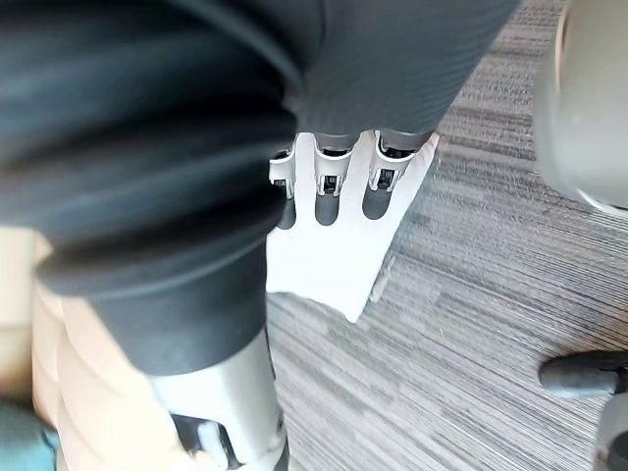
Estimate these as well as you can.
(1) Which is farther away in this picture, point (208, 84) or point (505, 375)?
Solution: point (505, 375)
(2) depth check: point (20, 26) beyond point (621, 324)? Reply YES or NO.
Solution: NO.
(3) Quick one: depth of point (459, 179) in centimetres? Round it. Digits only.
Solution: 52
